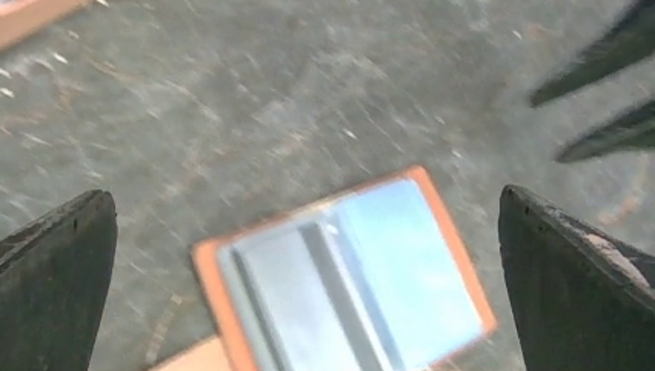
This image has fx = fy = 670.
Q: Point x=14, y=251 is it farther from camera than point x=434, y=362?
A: no
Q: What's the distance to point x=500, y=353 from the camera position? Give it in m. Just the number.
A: 0.397
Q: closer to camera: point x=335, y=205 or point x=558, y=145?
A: point x=335, y=205
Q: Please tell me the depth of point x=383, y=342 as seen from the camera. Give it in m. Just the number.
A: 0.346
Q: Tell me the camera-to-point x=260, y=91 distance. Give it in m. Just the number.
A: 0.372
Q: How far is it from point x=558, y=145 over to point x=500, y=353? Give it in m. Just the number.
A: 0.167
